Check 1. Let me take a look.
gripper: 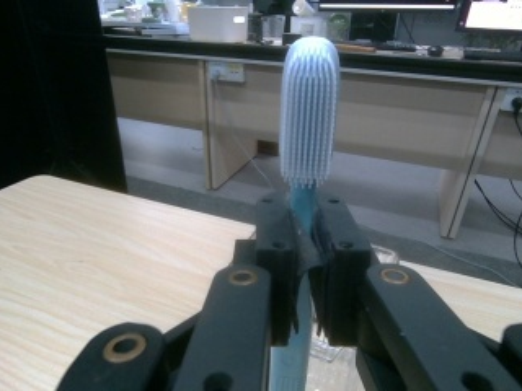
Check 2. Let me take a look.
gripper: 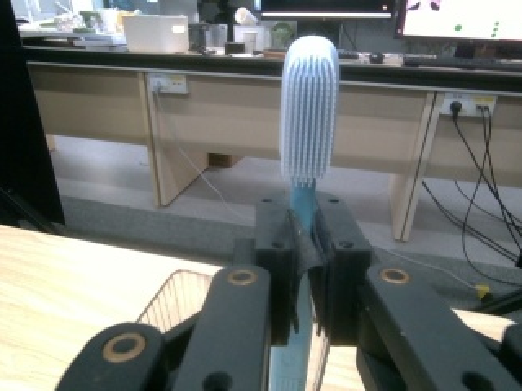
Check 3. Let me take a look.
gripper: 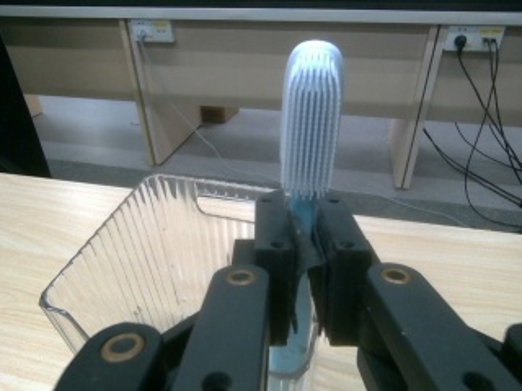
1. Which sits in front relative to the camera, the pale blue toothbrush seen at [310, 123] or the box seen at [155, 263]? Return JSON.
{"answer": "pale blue toothbrush"}
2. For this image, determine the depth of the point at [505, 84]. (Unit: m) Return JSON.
{"answer_m": 1.21}
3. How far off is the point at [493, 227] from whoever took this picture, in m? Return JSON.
{"answer_m": 1.33}
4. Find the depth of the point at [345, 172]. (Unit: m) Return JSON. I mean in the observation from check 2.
{"answer_m": 2.23}
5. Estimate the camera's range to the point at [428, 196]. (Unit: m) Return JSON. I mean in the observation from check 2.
{"answer_m": 1.94}
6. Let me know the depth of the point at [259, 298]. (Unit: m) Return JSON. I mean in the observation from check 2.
{"answer_m": 0.06}
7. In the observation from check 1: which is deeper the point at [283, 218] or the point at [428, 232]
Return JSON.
{"answer": "point at [428, 232]"}
